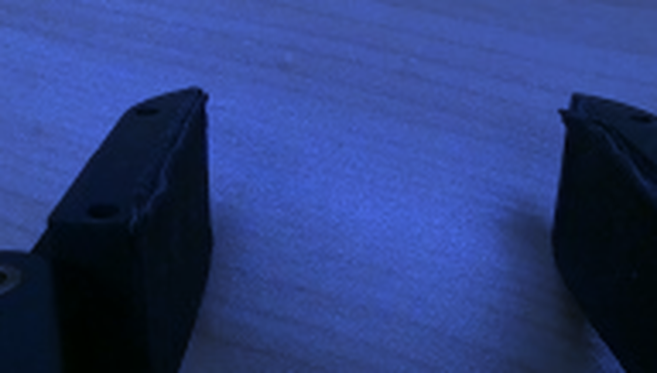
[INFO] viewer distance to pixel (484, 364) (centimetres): 10.2
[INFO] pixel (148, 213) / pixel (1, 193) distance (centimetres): 5.2
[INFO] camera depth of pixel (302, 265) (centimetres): 10.7
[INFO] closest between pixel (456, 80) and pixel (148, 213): pixel (148, 213)
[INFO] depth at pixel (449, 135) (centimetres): 11.7
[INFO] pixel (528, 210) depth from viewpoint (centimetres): 11.1
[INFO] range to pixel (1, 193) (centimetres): 11.1
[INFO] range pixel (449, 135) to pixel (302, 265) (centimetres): 3.1
